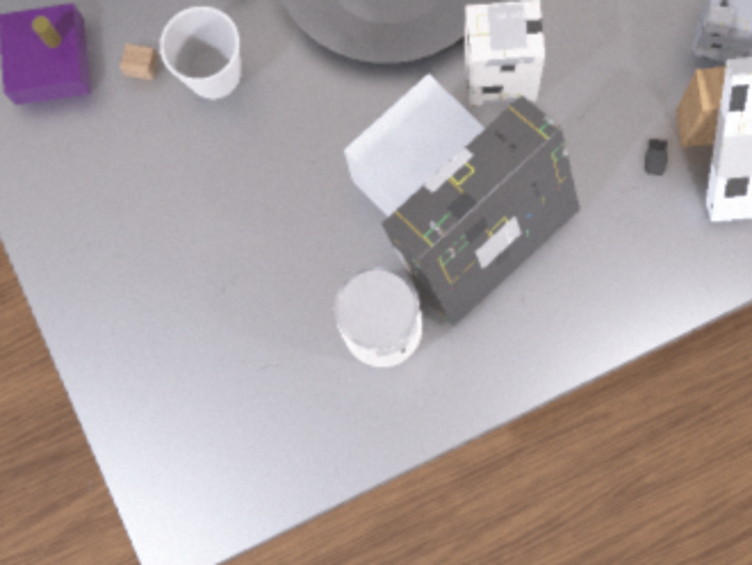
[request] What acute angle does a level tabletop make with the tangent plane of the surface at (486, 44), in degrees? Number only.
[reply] 0
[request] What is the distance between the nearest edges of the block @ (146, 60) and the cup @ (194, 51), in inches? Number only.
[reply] 1.2
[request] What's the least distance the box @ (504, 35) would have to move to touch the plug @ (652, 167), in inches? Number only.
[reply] 4.5
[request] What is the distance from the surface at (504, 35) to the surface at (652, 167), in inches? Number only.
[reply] 8.0
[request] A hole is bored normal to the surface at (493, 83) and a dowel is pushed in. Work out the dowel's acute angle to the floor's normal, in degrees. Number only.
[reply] 90
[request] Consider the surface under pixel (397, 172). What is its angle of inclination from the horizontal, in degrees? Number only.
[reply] 0
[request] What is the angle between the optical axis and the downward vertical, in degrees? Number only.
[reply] 12
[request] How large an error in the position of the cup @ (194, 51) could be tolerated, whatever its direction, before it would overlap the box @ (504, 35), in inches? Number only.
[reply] 8.4
